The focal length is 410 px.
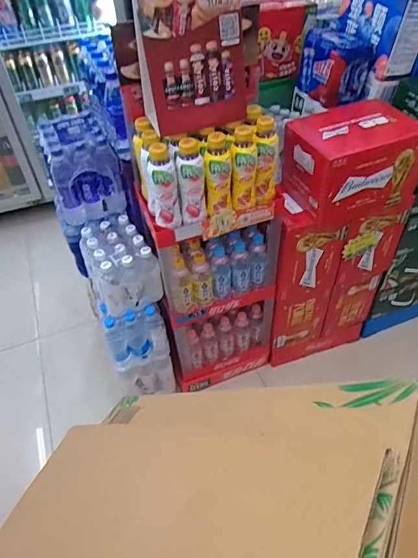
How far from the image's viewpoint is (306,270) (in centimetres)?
126.1

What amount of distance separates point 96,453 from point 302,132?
894mm

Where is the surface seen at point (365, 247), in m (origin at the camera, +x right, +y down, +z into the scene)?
(0.488, -0.098, 1.278)

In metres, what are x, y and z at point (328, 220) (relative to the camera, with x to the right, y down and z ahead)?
(0.330, -0.161, 1.131)

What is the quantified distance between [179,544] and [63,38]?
2.221 meters

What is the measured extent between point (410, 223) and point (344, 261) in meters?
0.233

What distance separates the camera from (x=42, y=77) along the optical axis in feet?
6.783

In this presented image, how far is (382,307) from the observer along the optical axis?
1578 millimetres

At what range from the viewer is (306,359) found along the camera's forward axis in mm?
1628

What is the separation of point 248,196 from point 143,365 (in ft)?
2.120

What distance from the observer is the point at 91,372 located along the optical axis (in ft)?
5.505

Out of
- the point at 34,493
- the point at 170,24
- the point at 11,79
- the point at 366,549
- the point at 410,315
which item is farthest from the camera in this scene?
the point at 11,79

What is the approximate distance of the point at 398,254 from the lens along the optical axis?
4.477 feet

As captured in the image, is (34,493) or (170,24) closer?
(34,493)

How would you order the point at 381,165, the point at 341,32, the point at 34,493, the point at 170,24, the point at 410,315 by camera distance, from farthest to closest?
the point at 410,315 > the point at 341,32 > the point at 381,165 > the point at 170,24 > the point at 34,493

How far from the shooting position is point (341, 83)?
1161 millimetres

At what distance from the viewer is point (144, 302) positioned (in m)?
1.190

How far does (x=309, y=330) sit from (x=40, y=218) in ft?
5.471

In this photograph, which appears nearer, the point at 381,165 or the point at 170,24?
the point at 170,24

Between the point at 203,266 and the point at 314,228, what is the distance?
0.327 meters

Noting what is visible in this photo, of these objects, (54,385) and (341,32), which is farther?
(54,385)

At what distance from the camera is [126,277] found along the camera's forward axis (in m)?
1.120

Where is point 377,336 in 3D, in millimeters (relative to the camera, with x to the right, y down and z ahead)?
(686, 234, 1665)
